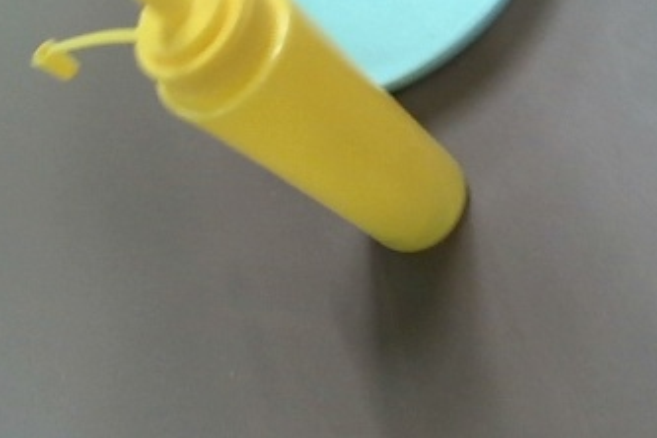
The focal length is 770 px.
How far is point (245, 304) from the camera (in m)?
0.35
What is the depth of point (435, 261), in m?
0.32
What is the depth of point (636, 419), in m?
0.26
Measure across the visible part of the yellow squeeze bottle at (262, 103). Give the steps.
Physical size: about 4.4 cm
Opposite edges: (239, 150), (306, 19)
Size in pixels = sqrt((306 - 239)^2 + (150 - 19)^2) = 147 px
